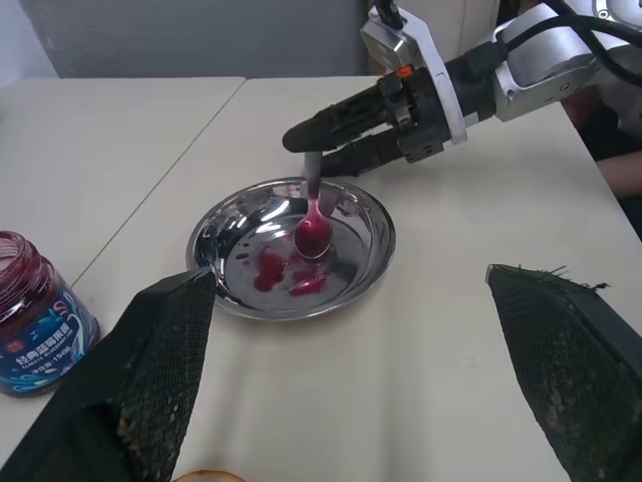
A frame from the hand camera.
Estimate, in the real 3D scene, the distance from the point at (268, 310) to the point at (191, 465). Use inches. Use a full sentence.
A string stretched from the point at (268, 310) to the point at (191, 465) would measure 3.6 inches.

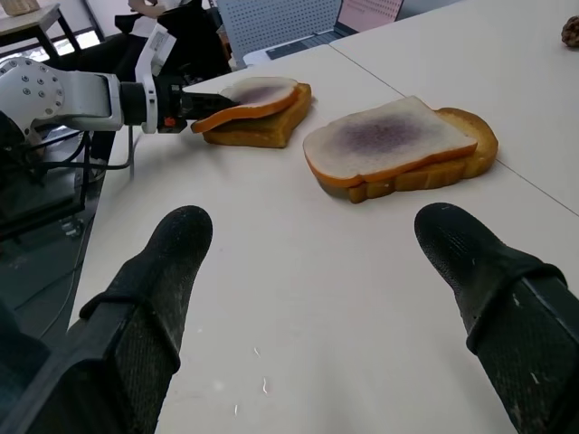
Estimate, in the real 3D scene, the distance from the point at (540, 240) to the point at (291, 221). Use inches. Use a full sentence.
A string stretched from the point at (540, 240) to the point at (291, 221) would measure 7.3 inches.

